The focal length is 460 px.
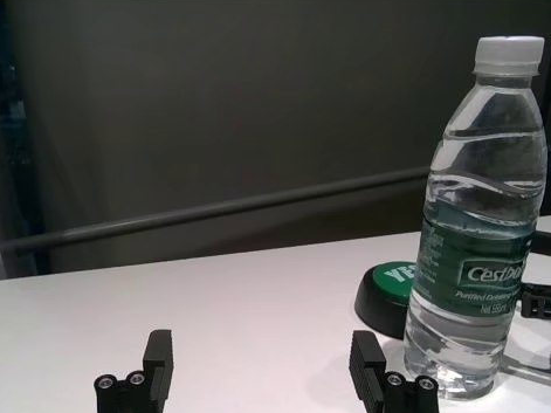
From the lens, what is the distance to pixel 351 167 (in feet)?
3.702

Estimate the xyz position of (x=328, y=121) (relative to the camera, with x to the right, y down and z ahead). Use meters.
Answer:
(0.116, -0.191, 1.049)

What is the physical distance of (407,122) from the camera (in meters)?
1.149

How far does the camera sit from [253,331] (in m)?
0.399

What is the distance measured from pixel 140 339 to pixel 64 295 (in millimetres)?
120

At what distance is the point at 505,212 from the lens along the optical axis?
10.87 inches

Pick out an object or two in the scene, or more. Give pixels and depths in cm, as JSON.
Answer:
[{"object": "bottle", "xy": [475, 255], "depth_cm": 28.9}]

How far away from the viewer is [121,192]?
910 mm

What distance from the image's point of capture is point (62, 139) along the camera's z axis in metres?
0.831

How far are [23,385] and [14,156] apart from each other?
2.009ft

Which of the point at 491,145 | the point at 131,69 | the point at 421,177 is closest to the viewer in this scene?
the point at 491,145

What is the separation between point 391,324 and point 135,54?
67.8 cm

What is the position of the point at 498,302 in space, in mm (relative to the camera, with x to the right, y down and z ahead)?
(140, 61, 298)

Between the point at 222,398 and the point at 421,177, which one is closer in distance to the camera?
the point at 222,398

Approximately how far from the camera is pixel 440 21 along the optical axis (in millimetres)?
1091

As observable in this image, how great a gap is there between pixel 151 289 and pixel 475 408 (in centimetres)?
30.6

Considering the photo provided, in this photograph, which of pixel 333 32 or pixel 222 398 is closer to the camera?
pixel 222 398

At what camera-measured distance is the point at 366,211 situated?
1.220m
